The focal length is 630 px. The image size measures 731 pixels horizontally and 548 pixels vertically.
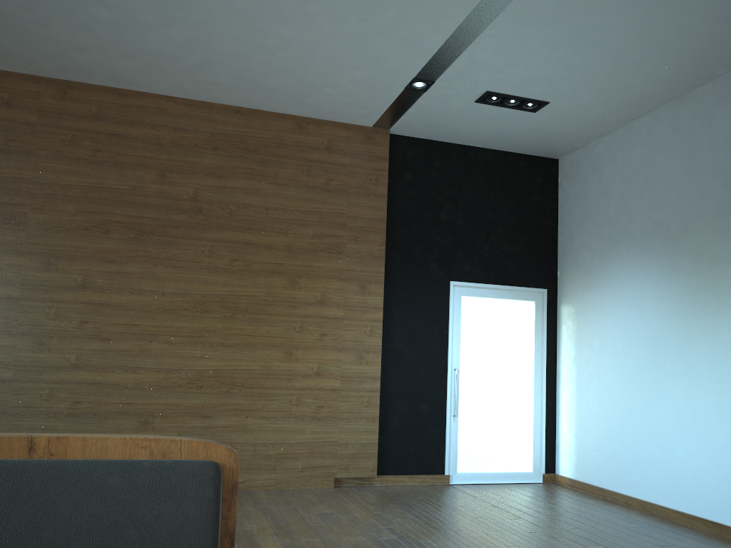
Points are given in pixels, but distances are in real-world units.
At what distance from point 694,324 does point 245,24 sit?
435cm

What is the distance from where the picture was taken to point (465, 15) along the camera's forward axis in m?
4.49

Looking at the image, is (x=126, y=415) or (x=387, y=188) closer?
(x=126, y=415)

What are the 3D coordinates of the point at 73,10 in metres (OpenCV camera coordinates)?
(-2.14, -2.15, 4.63)

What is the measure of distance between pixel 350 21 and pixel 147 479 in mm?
4564

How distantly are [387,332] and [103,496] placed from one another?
6.00 meters

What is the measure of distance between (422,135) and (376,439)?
3.26 m

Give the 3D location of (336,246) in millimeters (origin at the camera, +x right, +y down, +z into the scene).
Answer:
(-294, -577, 6432)

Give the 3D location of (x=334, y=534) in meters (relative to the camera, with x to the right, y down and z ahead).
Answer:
(-0.22, 1.65, 4.51)

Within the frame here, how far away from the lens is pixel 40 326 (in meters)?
5.58

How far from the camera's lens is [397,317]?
6666 mm

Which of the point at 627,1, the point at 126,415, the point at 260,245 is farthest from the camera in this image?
the point at 260,245

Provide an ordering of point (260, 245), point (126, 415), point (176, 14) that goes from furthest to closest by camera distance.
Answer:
point (260, 245) → point (126, 415) → point (176, 14)

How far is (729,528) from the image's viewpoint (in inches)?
190

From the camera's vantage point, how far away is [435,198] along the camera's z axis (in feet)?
22.7

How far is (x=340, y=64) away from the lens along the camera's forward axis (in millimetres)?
5303

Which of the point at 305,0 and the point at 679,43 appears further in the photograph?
the point at 679,43

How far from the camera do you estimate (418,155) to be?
22.6ft

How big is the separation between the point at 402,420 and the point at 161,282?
2.78 meters

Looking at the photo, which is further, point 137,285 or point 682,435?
point 137,285

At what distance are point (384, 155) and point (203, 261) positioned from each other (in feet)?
7.17

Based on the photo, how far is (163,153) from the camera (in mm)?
6013

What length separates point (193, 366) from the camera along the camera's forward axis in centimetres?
593
